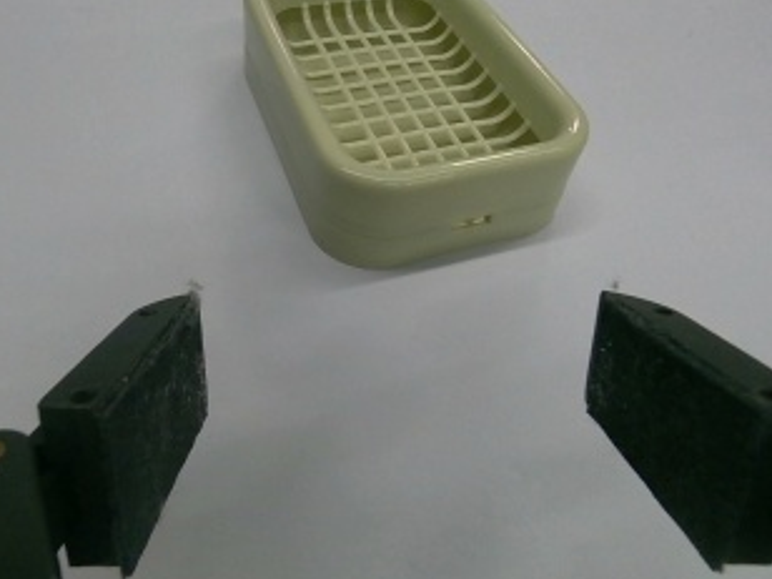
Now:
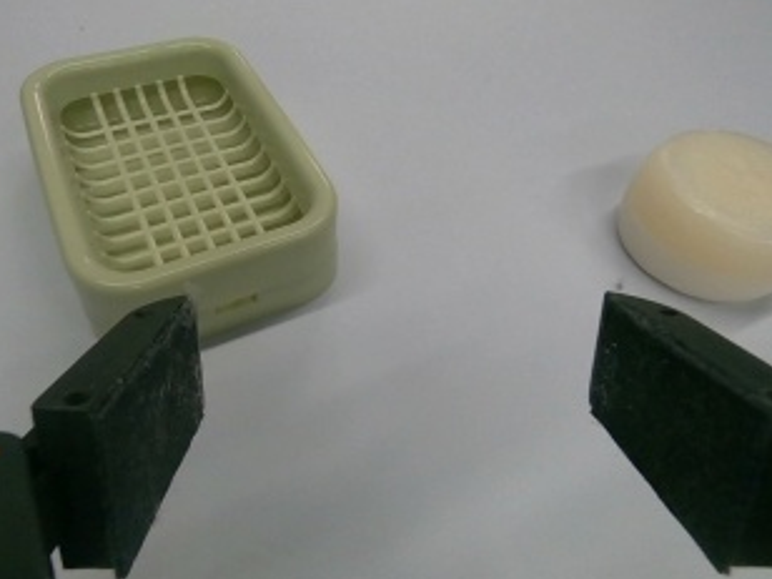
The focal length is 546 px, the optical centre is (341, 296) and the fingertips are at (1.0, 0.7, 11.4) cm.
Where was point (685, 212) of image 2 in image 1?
out of view
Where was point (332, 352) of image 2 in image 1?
[561, 287]
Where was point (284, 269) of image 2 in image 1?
[522, 191]
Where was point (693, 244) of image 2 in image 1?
out of view
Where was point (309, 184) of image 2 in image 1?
[554, 104]
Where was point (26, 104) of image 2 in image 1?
[251, 2]
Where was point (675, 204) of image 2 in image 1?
out of view
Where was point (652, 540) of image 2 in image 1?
out of view
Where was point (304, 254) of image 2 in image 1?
[545, 178]
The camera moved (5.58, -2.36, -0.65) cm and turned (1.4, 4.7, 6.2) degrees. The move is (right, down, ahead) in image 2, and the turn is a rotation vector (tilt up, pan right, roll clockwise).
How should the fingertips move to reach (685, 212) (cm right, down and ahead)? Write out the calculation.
In image 1: out of view, so can't triangulate
Depth by eye ≈ 18.7 cm
Right of the camera = (x - centre x) × depth / focal length = (685 - 341) × 18.7 / 546 = 11.8 cm
Down from the camera = (y - centre y) × depth / focal length = (212 - 296) × 18.7 / 546 = -2.9 cm
From the fingertips = (right, down, depth) - fingertips = (11.8, -2.9, 18.7) - (1.0, 0.7, 11.4) = (10.8, -3.6, 7.3) cm
Between the fingers? no
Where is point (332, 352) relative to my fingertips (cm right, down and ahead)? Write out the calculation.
In image 1: (561, 287)
Lens distortion: small
Corrected for the turn = (561, 287) rotated by (-1.4, -4.7, -6.2) degrees = (509, 280)
Shift in x = 509 - 332 = 177 px
Pixels from centre = 509 - 341 = 168 px
Depth = (focal length × move right - pixels from centre × move ahead) / shift = (546 × 5.58 - 168 × (-0.65)) / 177 = (3046.68 - (-109.2)) / 177 = 3155.88 / 177 = 17.8 cm
Right of the camera = (x - centre x) × depth / focal length = (332 - 341) × 17.8 / 546 = -0.3 cm
Down from the camera = (y - centre y) × depth / focal length = (352 - 296) × 17.8 / 546 = 1.8 cm
From the fingertips = (right, down, depth) - fingertips = (-0.3, 1.8, 17.8) - (1.0, 0.7, 11.4) = (-1.3, 1.1, 6.4) cm
Between the fingers? no
